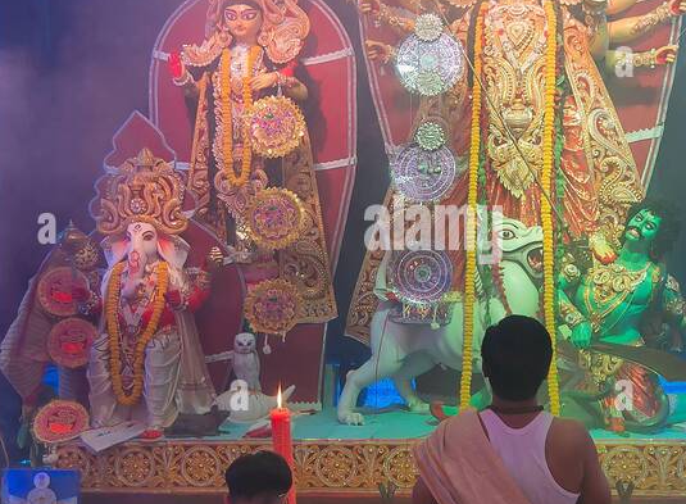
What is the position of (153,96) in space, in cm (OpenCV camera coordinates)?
(-106, -88, 525)

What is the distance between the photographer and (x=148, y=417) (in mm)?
5020

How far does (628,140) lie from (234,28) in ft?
7.64

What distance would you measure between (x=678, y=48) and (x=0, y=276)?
4.03 metres

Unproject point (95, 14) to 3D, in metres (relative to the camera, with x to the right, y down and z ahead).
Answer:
(-1.36, -1.32, 5.20)

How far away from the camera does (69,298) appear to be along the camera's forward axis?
5.07 metres

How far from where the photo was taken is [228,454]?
482 centimetres

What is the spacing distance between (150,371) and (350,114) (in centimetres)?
184

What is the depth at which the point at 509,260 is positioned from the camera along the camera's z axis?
4.88m

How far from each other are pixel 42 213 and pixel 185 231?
776 mm

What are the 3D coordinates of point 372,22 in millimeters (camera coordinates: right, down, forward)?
(186, -1317, 5188)

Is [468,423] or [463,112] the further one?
[463,112]

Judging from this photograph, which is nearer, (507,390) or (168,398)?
(507,390)

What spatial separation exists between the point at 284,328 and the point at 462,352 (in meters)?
1.02

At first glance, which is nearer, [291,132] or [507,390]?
[507,390]

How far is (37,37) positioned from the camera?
16.9ft

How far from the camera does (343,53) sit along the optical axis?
525cm

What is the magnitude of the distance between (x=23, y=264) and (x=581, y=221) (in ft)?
10.3

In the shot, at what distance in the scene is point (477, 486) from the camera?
255cm

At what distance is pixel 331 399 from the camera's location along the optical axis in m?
5.24

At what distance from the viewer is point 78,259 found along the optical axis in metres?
5.08
